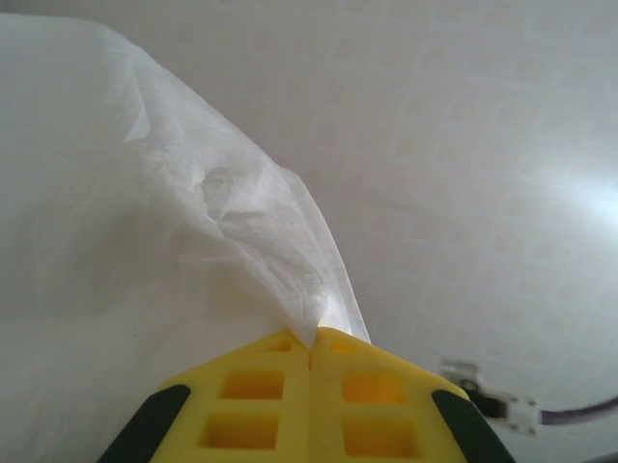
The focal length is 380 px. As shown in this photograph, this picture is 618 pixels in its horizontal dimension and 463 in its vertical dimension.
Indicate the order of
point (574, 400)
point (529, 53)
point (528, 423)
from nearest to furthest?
point (528, 423), point (529, 53), point (574, 400)

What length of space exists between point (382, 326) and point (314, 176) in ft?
0.775

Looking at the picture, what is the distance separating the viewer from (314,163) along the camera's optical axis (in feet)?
1.589

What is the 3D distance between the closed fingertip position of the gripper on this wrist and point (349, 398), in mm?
25

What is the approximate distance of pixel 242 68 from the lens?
46.5 centimetres

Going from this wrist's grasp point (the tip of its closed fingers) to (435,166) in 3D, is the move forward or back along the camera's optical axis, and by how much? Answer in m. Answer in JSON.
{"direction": "forward", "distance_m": 0.364}

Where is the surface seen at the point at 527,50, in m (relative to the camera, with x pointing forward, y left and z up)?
(0.406, -0.239, 0.195)

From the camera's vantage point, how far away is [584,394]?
510mm

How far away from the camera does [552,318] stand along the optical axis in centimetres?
48.8

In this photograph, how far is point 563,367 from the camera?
0.505m

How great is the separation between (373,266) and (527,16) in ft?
1.093

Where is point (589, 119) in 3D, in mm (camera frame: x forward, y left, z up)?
(415, -312, 123)

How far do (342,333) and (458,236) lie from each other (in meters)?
0.436

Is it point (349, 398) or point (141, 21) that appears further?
point (141, 21)

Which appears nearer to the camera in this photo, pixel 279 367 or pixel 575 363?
pixel 279 367

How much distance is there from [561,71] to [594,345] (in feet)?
1.139

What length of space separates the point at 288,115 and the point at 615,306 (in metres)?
0.474

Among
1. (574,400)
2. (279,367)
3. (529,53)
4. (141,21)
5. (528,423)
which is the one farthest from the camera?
(574,400)

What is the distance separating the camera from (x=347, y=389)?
0.230ft

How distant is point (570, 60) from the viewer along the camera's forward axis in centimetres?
40.2

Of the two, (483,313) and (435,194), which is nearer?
(435,194)

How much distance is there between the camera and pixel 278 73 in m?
0.459

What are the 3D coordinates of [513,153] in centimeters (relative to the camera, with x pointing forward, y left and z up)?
(43.9, -24.0, 8.9)

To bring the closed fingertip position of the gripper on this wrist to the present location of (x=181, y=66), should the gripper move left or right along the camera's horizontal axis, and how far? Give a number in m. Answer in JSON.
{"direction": "left", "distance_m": 0.163}

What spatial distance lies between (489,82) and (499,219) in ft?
0.532

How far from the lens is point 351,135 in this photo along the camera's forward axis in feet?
1.526

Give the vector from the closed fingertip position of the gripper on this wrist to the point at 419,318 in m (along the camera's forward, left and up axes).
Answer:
(0.432, -0.155, -0.095)
